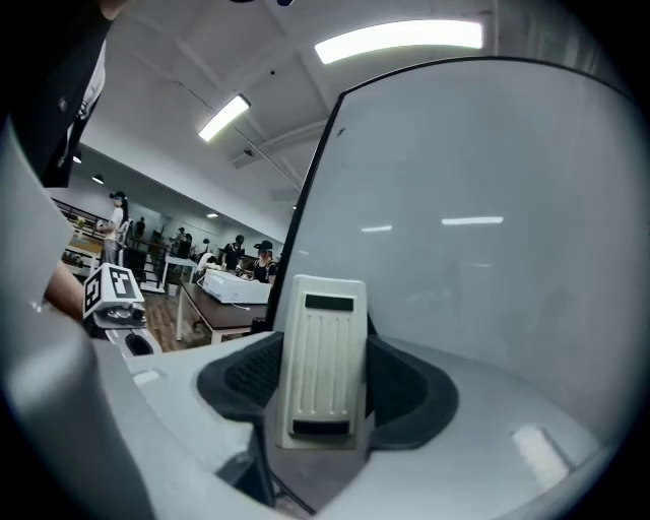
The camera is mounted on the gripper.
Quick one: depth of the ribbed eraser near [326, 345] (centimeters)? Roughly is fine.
Approximately 8 cm.
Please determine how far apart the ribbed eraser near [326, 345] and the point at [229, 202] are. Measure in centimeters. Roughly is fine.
Estimated: 482 cm.
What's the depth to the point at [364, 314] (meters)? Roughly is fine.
Its depth is about 0.10 m.
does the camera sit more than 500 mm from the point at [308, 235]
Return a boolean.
false
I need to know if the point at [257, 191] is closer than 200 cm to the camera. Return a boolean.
false
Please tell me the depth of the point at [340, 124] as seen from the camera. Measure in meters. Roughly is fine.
Approximately 0.26 m.
